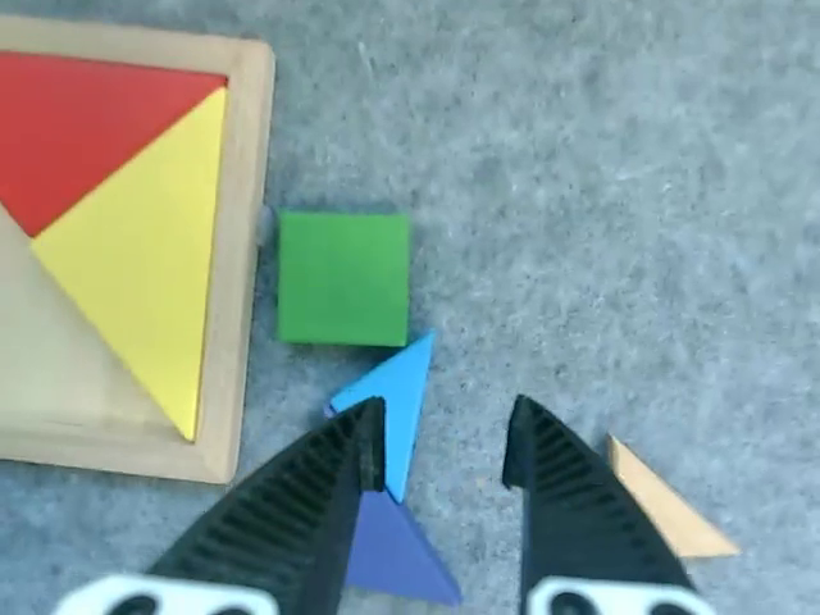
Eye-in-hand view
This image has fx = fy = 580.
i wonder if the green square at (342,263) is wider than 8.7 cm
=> Nope.
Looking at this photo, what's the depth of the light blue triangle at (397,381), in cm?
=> Roughly 15.9 cm.
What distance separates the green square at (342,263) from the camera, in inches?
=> It's 6.2 in away.
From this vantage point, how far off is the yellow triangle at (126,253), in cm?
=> 15.7 cm or so.
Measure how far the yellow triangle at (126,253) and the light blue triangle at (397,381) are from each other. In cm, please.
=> My estimate is 8.1 cm.
